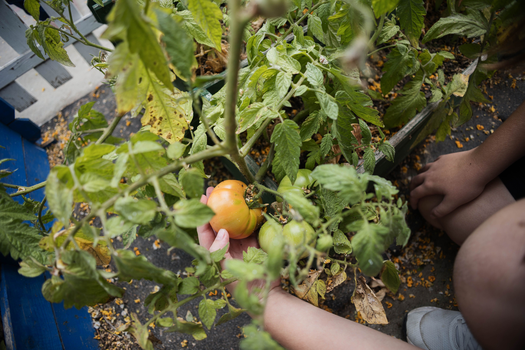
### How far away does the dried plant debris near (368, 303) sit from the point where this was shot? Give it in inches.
About 17.8 inches

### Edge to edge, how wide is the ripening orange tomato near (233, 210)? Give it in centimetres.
About 7.9 centimetres

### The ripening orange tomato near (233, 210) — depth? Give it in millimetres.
About 456 millimetres

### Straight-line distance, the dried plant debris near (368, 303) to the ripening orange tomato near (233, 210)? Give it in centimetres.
About 22.5 centimetres

